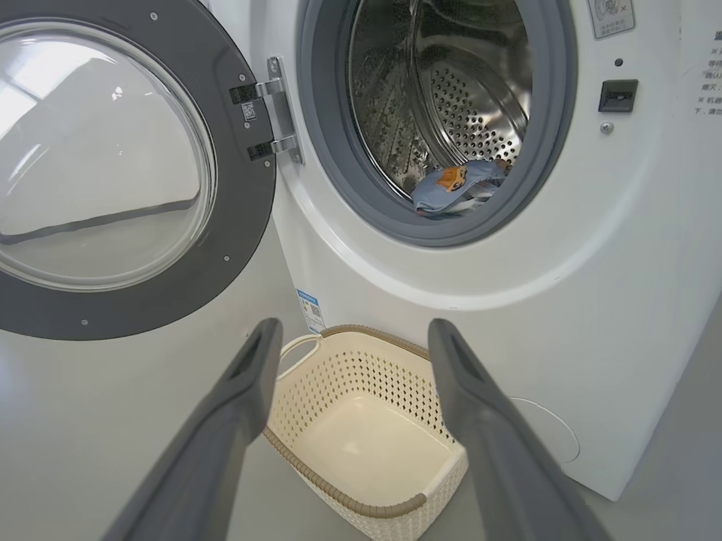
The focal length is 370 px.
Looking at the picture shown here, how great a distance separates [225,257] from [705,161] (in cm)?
50.5

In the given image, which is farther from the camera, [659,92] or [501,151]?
[501,151]

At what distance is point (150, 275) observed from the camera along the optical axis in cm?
47.0

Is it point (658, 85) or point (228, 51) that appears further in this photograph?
point (228, 51)

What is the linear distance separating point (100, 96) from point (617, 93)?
481 mm

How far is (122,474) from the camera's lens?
55.2 cm

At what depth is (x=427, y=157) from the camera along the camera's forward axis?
654 millimetres

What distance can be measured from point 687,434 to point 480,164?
1.513ft

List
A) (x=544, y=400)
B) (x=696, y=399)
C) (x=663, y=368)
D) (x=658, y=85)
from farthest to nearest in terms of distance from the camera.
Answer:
(x=696, y=399), (x=544, y=400), (x=663, y=368), (x=658, y=85)

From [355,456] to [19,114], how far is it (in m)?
0.590

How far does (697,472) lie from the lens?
456 millimetres

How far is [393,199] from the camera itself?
520 millimetres

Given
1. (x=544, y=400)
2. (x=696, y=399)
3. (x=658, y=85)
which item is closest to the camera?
(x=658, y=85)

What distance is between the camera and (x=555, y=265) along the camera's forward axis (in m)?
0.346

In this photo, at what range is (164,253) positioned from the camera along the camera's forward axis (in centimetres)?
47.0

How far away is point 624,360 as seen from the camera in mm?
331

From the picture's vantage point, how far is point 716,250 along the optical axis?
24.8 centimetres

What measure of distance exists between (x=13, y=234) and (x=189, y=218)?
0.617 ft

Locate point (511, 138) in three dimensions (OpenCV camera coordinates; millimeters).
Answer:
(252, -222, 627)

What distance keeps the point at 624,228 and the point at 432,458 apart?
397 millimetres

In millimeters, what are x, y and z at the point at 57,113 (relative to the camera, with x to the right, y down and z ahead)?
(-320, -167, 360)

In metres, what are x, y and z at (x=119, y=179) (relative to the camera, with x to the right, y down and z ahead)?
(-0.283, -0.107, 0.412)
